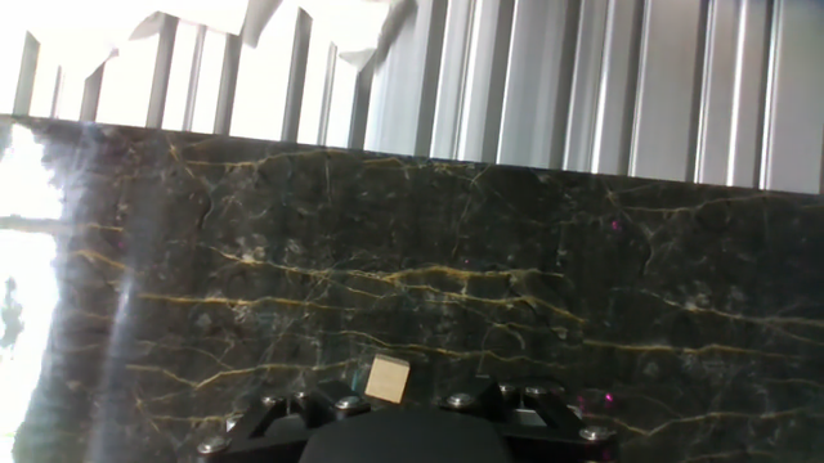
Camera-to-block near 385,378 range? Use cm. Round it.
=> 32 cm.
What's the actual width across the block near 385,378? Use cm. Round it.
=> 2 cm.
